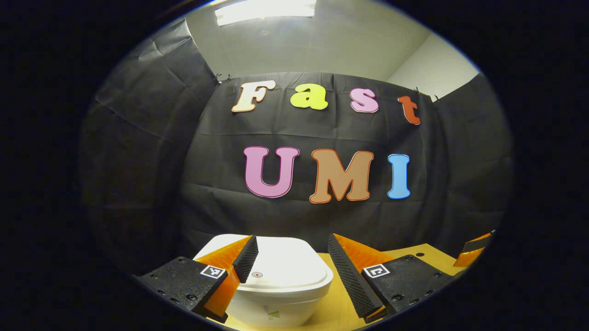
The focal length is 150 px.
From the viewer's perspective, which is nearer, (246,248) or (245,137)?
(246,248)

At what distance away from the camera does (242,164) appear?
74.6 centimetres

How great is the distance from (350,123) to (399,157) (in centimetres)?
36.2

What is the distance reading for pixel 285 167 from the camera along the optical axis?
0.72m

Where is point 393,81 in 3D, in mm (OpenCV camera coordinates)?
(1331, -1307, 1293)

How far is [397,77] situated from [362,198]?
1813 mm

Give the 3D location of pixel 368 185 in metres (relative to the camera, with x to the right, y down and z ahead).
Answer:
(0.391, 0.110, 0.698)

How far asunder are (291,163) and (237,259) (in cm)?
64.3

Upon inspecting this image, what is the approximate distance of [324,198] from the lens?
69.6cm

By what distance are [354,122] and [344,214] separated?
0.57 m

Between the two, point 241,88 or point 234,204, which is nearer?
point 234,204

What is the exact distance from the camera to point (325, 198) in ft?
2.28

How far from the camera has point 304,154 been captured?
28.42 inches

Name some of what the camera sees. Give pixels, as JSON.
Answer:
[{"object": "white desktop garbage bin", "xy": [280, 294]}]

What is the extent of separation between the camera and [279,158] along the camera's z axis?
735 millimetres

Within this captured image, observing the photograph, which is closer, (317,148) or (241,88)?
(317,148)

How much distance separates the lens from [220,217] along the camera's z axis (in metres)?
0.72

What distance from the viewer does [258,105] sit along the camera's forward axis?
2.590ft
